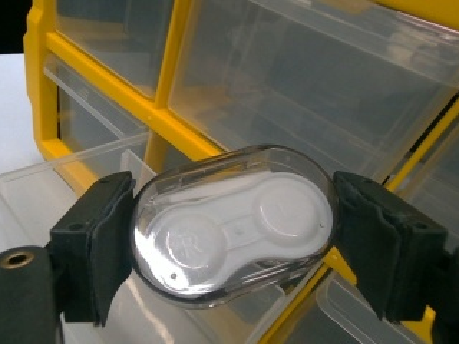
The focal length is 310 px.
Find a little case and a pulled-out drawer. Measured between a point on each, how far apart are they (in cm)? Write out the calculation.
Little case: at (233, 222), depth ~ 7.5 cm
Pulled-out drawer: at (38, 197), depth ~ 26.2 cm
Difference across the image ~ 14.8 cm
Depth difference = 26.2 - 7.5 = 18.7 cm
Distance = sqrt(difference across the image**2 + depth difference**2) = sqrt(14.8**2 + 18.7**2) = 23.8 cm
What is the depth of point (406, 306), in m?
0.069
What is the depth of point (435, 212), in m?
0.110
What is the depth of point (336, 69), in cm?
11.5
